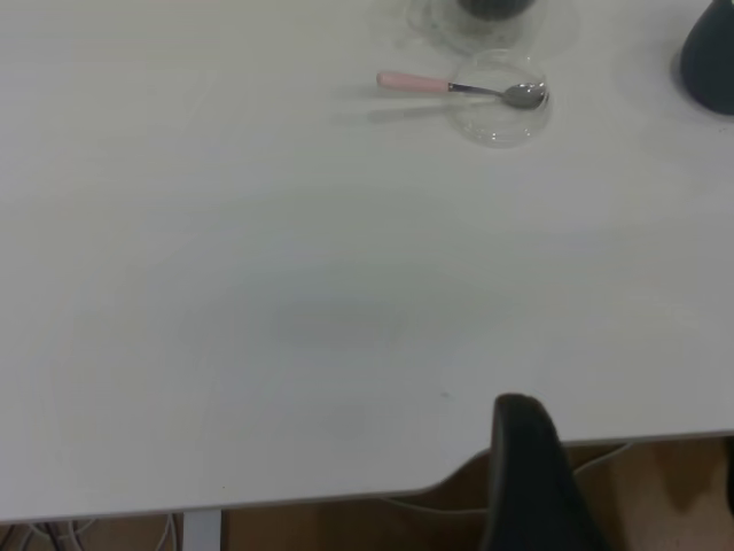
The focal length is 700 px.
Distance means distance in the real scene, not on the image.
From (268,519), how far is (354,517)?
0.507 feet

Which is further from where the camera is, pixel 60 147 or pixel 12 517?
pixel 60 147

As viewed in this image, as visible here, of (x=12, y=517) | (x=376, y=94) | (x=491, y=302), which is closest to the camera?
(x=12, y=517)

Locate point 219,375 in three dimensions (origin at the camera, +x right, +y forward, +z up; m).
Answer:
(-0.105, 0.476, -0.062)

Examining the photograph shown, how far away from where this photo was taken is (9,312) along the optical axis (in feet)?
1.61

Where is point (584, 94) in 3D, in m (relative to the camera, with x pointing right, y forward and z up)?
(0.174, 0.588, 0.157)

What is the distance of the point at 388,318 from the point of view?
0.50 metres

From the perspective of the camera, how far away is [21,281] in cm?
49.9

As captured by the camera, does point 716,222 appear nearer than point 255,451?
No

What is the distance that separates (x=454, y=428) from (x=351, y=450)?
7.0 centimetres

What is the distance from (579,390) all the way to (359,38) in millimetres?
345

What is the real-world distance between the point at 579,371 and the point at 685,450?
1.01m

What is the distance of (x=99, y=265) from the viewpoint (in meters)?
0.51

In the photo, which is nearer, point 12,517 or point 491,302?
point 12,517

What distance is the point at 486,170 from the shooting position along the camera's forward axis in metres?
0.55

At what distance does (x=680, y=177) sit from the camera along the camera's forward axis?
0.56 meters

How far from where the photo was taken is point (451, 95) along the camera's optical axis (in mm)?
582

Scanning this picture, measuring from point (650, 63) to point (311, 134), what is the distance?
29.7 cm

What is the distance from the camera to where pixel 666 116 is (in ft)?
1.91

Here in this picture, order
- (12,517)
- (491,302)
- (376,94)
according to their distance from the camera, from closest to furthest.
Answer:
(12,517) → (491,302) → (376,94)

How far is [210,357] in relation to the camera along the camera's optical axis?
0.48m

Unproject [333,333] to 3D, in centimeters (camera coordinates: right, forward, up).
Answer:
(-2.9, 49.1, -3.5)

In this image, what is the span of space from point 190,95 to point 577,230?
32.4 cm
